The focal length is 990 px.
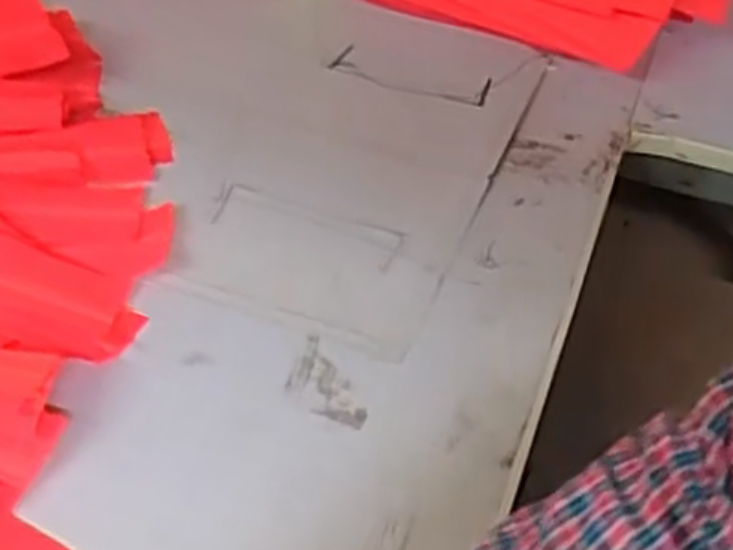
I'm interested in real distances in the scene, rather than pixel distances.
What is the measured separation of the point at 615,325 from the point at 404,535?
83.5 cm

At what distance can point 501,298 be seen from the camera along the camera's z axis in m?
0.611

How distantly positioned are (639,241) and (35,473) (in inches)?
39.89

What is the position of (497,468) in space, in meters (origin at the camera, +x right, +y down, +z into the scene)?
(0.070, 0.100, 0.533)

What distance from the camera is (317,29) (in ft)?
2.653

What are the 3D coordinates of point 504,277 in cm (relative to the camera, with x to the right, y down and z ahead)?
(8.8, 0.1, 62.3)

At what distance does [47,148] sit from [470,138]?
0.294 meters

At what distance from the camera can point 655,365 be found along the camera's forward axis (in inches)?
50.20

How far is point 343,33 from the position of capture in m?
0.806

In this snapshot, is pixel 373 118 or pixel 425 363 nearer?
pixel 425 363

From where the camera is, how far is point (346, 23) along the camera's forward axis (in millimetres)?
818

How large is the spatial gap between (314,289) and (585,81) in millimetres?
291

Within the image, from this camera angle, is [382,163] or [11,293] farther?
[382,163]

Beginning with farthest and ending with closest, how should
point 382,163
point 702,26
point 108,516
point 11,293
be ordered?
point 702,26 > point 382,163 > point 11,293 > point 108,516

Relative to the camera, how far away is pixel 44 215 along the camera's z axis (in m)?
0.629

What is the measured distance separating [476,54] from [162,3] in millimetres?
270

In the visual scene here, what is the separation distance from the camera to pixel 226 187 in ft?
2.204

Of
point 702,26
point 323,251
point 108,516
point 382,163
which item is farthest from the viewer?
point 702,26

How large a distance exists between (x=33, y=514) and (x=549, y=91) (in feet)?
1.474

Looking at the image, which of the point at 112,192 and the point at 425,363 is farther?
the point at 112,192

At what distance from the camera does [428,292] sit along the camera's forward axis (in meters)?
0.614

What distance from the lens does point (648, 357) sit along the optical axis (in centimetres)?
127.5

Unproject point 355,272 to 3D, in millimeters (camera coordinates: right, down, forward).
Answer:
(-6, -3, 620)
